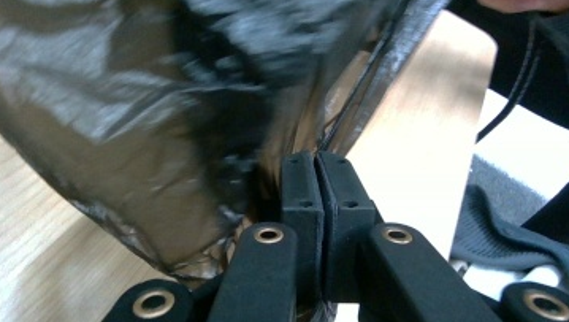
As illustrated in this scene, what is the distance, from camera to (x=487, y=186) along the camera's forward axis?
113.4cm

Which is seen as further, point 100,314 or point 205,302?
point 100,314

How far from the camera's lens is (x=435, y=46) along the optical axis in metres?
0.364

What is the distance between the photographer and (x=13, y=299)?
142mm

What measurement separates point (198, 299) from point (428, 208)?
0.207 metres

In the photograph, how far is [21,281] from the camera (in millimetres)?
146

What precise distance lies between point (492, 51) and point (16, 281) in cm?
46.8

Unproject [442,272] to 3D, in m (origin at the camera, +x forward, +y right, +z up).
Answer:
(0.061, 0.028, -0.020)

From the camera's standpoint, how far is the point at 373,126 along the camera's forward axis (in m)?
0.268

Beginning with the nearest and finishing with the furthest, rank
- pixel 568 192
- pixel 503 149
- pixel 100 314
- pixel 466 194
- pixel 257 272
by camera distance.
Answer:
pixel 257 272, pixel 100 314, pixel 466 194, pixel 568 192, pixel 503 149

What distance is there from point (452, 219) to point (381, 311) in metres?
0.193

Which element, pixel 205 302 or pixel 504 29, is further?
pixel 504 29

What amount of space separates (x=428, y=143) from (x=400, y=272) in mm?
236

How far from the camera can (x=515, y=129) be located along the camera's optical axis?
1.349 meters

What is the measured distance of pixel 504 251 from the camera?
0.305 m

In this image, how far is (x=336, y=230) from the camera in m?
0.079

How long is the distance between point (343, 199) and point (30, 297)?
0.145 metres

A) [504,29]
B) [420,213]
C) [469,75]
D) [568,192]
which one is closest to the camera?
[420,213]

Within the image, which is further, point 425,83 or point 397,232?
point 425,83

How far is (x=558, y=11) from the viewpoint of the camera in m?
0.274

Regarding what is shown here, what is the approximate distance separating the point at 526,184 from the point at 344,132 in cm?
132.0

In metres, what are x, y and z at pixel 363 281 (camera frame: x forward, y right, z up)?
(0.075, 0.017, -0.026)

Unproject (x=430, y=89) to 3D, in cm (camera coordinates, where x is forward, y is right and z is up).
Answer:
(31.8, 13.4, 6.5)
